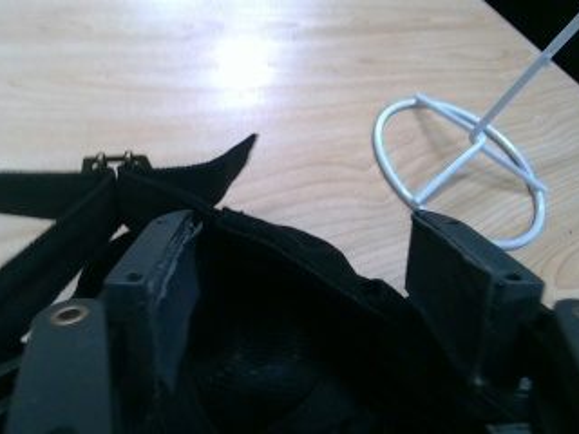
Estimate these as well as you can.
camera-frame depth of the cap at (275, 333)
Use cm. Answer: 9.7 cm
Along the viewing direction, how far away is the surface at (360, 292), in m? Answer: 0.089 m
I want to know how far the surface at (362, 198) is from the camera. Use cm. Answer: 24.9 cm
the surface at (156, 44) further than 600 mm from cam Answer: Nope
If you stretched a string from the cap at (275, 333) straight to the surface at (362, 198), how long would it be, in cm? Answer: 16.4 cm
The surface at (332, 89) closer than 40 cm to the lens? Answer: Yep
